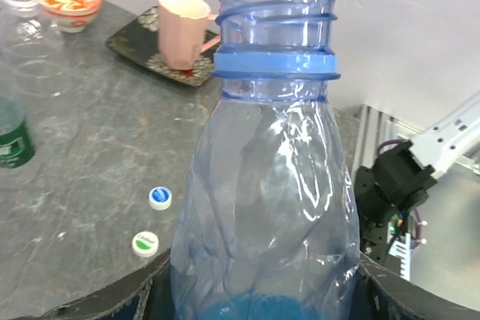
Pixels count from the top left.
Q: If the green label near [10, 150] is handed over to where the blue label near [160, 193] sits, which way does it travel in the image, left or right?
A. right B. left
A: A.
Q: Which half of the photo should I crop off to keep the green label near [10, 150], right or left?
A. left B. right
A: B.
